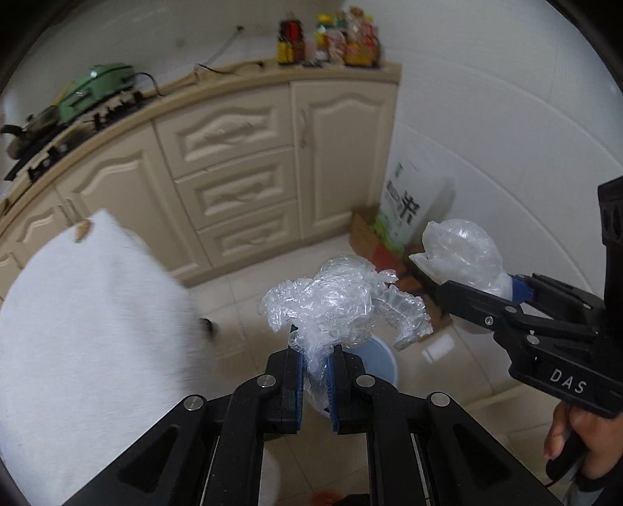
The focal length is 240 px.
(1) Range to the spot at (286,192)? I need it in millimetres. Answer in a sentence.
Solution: The range from the camera to the spot at (286,192) is 865 millimeters.
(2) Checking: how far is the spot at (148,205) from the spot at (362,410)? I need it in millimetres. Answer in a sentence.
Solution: Between the spot at (148,205) and the spot at (362,410), the distance is 847 millimeters.
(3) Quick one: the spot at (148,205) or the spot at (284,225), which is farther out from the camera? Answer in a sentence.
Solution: Of the spot at (284,225) and the spot at (148,205), the more remote from the camera is the spot at (284,225).
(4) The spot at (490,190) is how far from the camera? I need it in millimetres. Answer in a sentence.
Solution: The photo places the spot at (490,190) at a depth of 572 millimeters.
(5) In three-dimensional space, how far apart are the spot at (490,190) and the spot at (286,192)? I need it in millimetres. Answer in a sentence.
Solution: The distance of the spot at (490,190) from the spot at (286,192) is about 696 millimeters.
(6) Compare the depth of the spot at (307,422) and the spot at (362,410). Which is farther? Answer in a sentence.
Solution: Of the two, the spot at (307,422) and the spot at (362,410), the farther is the spot at (307,422).
